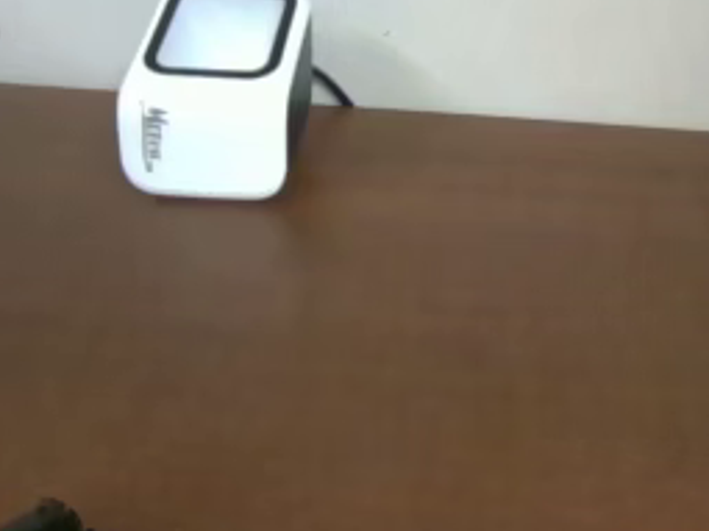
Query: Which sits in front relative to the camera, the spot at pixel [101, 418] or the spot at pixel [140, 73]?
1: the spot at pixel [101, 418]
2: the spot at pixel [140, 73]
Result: 1: the spot at pixel [101, 418]
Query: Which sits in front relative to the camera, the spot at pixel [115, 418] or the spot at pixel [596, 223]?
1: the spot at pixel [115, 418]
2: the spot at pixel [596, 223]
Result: 1: the spot at pixel [115, 418]
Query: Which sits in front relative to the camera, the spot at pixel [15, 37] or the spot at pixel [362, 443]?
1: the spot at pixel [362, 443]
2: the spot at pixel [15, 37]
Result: 1: the spot at pixel [362, 443]
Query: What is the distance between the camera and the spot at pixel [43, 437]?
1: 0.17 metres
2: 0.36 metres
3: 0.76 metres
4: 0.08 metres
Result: 2: 0.36 metres
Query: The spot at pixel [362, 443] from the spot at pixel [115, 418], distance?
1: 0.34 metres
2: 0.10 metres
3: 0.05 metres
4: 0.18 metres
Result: 2: 0.10 metres
